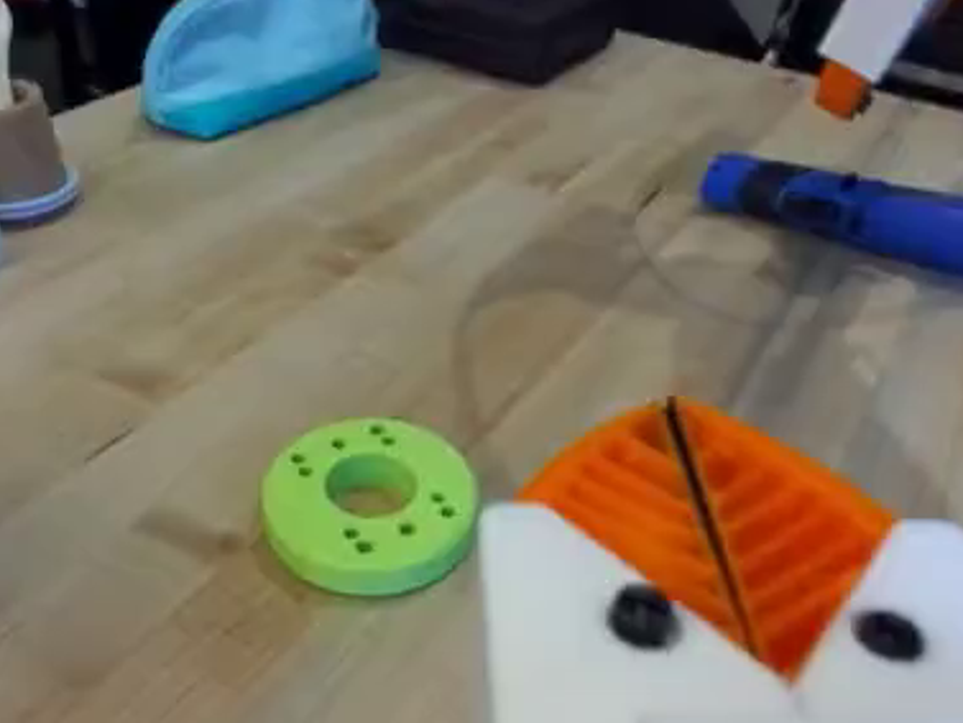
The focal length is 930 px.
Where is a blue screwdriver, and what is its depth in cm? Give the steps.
Pixel: (956, 233)
Endpoints: (884, 254), (901, 187)
Span in pixels = √((901 − 884)² + (254 − 187)²) = 69 px
Actual span ≈ 4.2 cm
Distance = focal length × actual span / span in pixels = 930 × 4.2 / 69 = 56.6 cm
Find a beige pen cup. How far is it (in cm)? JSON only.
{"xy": [8, 152], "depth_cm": 54.7}
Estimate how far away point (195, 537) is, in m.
0.38
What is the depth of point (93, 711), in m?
0.32
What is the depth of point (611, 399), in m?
0.47
